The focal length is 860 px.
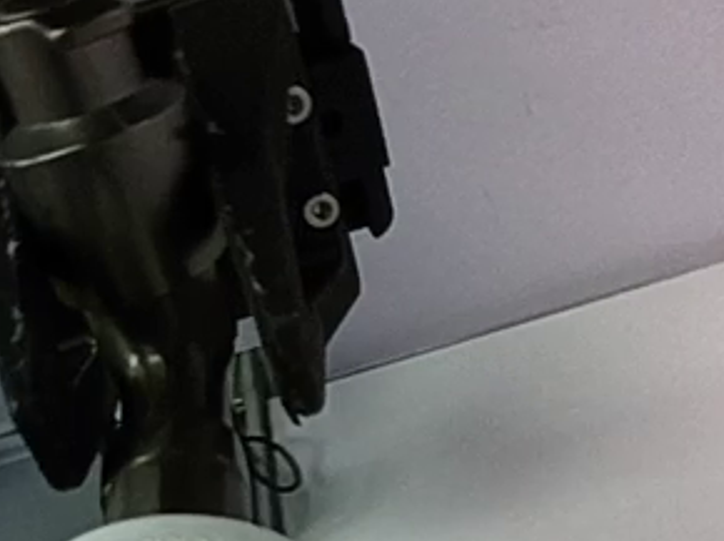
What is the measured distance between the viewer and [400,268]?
2.349 feet

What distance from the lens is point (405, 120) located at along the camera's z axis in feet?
2.133

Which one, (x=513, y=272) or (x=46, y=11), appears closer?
(x=46, y=11)

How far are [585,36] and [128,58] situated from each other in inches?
23.06

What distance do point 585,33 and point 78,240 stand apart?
1.953 ft

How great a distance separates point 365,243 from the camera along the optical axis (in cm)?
70.3

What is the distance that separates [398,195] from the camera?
68.3 cm

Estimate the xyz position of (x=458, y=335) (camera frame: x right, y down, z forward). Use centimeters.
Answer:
(8.5, 5.6, 76.1)

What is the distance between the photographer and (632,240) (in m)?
0.737

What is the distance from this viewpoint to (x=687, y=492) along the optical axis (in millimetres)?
554

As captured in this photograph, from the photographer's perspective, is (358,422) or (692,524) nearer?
(692,524)

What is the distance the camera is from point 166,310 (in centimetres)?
11.5

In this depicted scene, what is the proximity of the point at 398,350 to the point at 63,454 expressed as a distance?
2.164ft

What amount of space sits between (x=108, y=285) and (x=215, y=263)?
0.051 feet

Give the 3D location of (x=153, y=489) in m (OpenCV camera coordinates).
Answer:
(-0.023, 0.025, 0.092)

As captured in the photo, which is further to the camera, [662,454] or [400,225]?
[400,225]

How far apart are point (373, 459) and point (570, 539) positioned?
17.2 cm

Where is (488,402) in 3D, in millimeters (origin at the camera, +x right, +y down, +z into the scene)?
(101, 102, 673)

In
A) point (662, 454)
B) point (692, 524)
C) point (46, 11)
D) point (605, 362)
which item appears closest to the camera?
point (46, 11)

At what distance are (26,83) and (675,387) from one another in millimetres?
613

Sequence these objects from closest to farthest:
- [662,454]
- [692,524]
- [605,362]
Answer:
[692,524] < [662,454] < [605,362]

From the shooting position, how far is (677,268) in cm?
75.9

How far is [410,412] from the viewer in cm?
68.7
